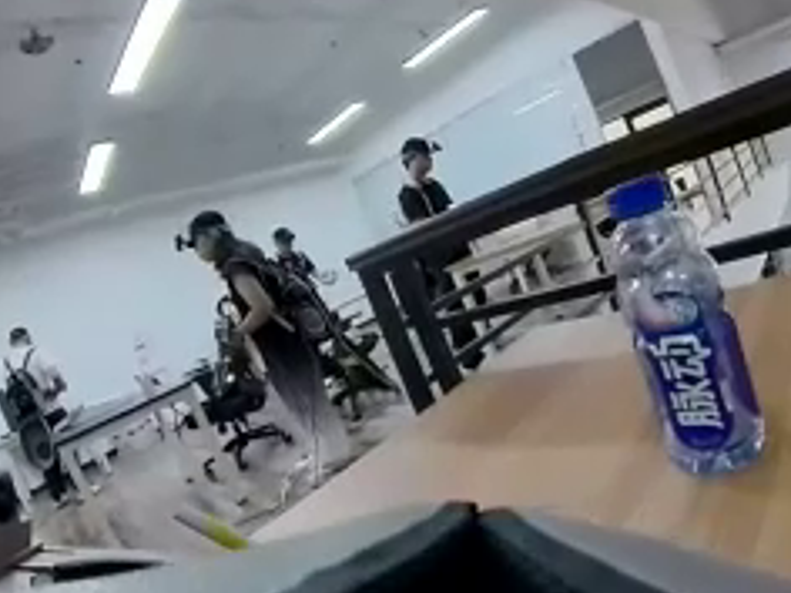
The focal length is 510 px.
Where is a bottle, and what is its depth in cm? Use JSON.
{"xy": [682, 330], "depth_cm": 29.8}
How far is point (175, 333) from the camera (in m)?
5.548
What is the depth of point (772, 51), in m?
5.702
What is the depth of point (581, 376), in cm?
60.2
